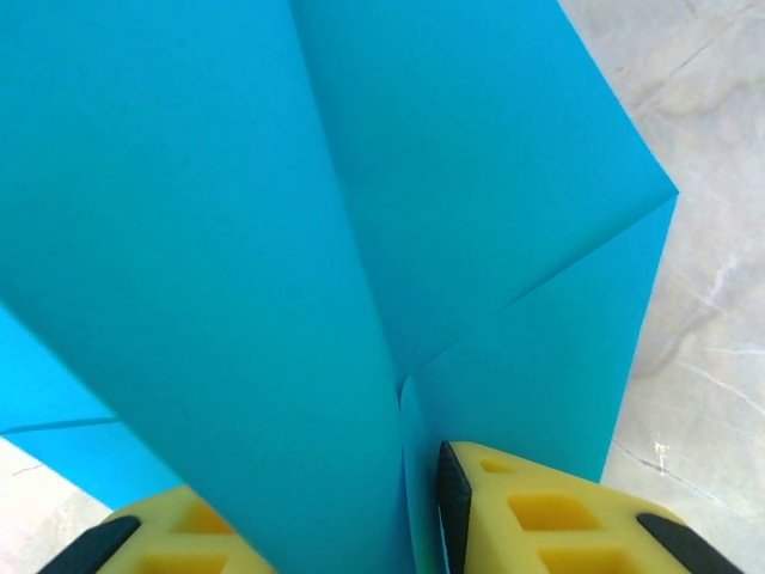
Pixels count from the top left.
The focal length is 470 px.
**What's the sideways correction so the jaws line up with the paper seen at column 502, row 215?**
right 1.9 centimeters

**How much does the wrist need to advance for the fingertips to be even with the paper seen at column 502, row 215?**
0.7 centimeters

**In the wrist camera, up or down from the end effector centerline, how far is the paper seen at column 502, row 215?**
up 4.9 centimeters

